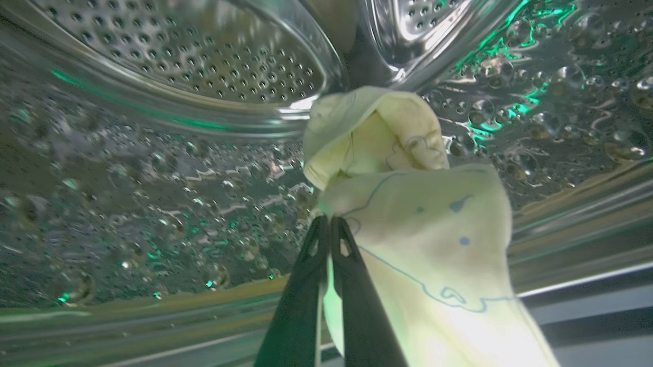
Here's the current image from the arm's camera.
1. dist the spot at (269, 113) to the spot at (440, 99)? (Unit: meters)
Approx. 0.194 meters
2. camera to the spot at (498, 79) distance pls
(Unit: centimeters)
Approx. 23.4 centimeters
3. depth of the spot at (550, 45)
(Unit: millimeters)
Approx. 199 millimeters
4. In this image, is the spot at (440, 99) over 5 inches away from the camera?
Yes
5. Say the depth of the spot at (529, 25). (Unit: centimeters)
Approx. 20.7 centimeters
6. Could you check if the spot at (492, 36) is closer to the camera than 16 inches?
Yes
